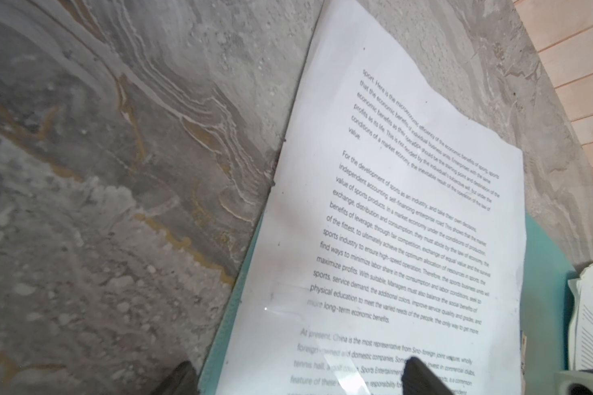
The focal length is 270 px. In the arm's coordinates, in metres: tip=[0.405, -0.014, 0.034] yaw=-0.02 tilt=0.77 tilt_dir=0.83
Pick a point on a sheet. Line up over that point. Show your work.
Sheet: at (385, 271)
Where the gripper would land: (266, 354)
Gap right in the image ≈ 0.073 m
Gap up in the image ≈ 0.028 m
Image right, in the arm's axes = (cos(yaw), sin(yaw)) = (cos(-0.02), sin(-0.02)) = (1.000, -0.020)
Image up, in the arm's axes = (-sin(yaw), cos(yaw)) = (0.020, 1.000)
Move = gap right × image right + gap up × image up = 0.073 × (1.000, -0.020) + 0.028 × (0.020, 1.000) = (0.074, 0.027) m
Target = tip + move = (0.405, -0.014) + (0.074, 0.027) = (0.479, 0.013) m
Length of the move = √(0.074² + 0.027²) = 0.079 m
Lined up to begin with (within 0.02 m)? 0.079 ≥ 0.02, so no
